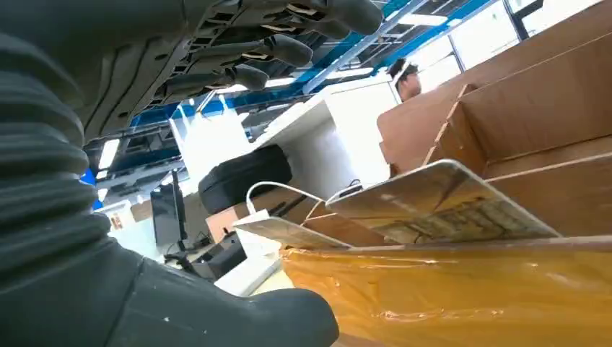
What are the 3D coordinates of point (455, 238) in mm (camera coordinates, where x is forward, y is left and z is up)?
(112, -51, -22)

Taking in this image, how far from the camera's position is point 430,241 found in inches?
4.72

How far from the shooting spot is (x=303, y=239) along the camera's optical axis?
6.86 inches

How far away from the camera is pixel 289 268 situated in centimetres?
21.2

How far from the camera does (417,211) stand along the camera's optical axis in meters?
0.100

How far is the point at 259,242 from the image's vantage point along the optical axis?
45.7 centimetres

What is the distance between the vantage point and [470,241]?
0.108 m

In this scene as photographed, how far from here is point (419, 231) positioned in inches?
4.51

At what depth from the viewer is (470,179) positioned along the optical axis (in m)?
0.078

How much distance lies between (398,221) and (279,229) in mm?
73

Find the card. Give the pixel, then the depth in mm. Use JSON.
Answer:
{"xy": [440, 205], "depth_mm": 93}

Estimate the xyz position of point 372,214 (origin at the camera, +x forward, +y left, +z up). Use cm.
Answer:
(11.1, -2.1, -1.2)
